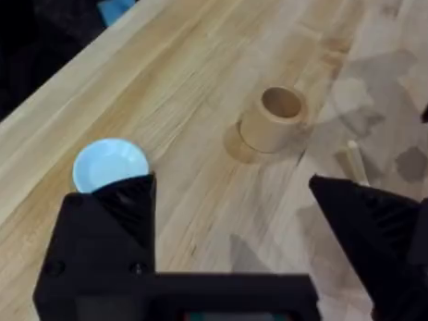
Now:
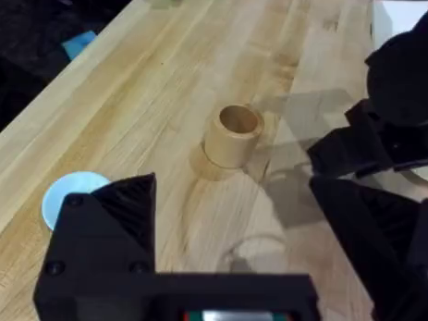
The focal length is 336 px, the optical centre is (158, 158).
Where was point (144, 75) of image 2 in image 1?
[186, 45]
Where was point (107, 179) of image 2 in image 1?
[139, 151]
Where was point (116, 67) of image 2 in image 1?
[157, 34]
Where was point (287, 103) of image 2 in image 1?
[333, 89]
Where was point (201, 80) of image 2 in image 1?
[244, 56]
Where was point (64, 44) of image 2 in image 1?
[100, 4]
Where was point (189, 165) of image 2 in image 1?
[223, 144]
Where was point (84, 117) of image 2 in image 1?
[121, 82]
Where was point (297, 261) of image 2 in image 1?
[322, 253]
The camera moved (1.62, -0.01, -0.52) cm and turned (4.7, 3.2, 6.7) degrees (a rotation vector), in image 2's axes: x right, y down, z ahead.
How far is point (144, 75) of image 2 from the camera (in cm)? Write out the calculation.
Match in image 1: (186, 45)
Lens distortion: small
Without the rotation = (186, 45) rotated by (-4.7, -3.2, -6.7) degrees = (155, 74)
Disparity in x = 155 - 144 = 11 px
Pixels from centre = 155 - 158 = -3 px
Depth = (focal length * move right - pixels from centre * move ahead) / disparity = (336 * 1.62 - (-3) * (-0.52)) / 11 = (544.32 - 1.56) / 11 = 542.76 / 11 = 49.3 cm
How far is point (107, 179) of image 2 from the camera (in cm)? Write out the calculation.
Match in image 1: (139, 151)
Lens distortion: small
Without the rotation = (139, 151) rotated by (-4.7, -3.2, -6.7) degrees = (121, 182)
Disparity in x = 121 - 107 = 14 px
Pixels from centre = 121 - 158 = -37 px
Depth = (focal length * move right - pixels from centre * move ahead) / disparity = (336 * 1.62 - (-37) * (-0.52)) / 14 = (544.32 - 19.24) / 14 = 525.08 / 14 = 37.5 cm
